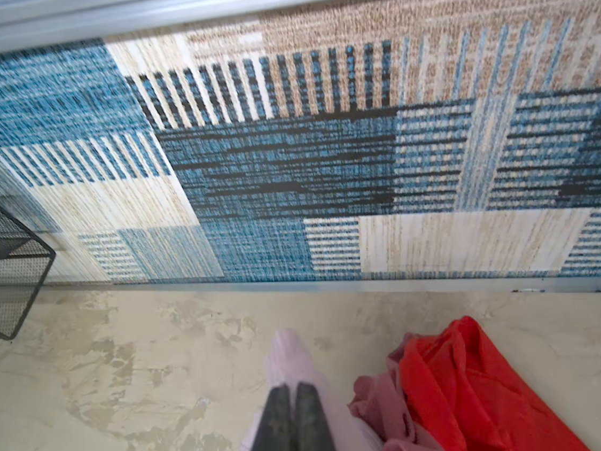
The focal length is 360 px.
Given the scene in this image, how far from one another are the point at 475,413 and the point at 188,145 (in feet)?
1.226

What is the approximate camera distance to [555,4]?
0.858 feet

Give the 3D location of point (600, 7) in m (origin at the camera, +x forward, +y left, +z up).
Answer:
(0.261, -0.217, 0.149)

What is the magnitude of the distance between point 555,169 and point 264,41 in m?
0.314

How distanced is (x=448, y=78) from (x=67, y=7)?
30.5 cm

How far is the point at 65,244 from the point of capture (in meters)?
0.539

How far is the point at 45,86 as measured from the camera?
34.4cm

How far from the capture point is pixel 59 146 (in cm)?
40.3

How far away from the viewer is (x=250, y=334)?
49.2cm

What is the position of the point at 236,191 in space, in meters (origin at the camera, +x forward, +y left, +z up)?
(0.434, 0.078, 0.040)

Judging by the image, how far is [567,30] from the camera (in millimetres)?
275

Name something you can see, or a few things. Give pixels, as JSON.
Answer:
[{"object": "cloth", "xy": [286, 355]}]

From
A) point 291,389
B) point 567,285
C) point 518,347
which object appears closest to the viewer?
point 291,389

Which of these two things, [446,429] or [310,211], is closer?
[446,429]

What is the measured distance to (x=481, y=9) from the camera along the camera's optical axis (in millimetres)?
268

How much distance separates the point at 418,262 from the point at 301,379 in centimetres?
43.2

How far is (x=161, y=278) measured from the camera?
0.580 metres

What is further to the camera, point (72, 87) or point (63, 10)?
point (72, 87)
